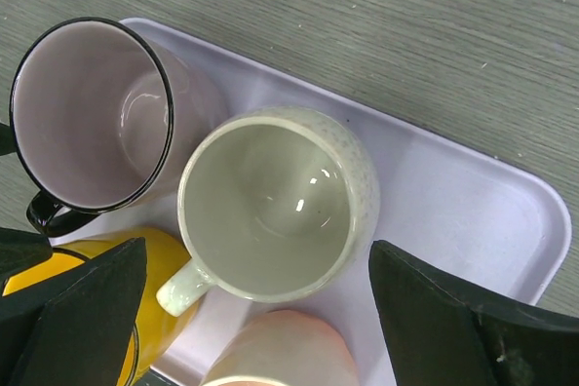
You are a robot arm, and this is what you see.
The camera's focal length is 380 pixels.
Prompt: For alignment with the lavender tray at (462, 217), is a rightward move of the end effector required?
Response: Yes.

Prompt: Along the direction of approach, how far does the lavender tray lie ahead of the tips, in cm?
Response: 5.1

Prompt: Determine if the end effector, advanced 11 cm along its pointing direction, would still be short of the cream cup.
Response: No.

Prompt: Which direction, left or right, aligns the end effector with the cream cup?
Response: right

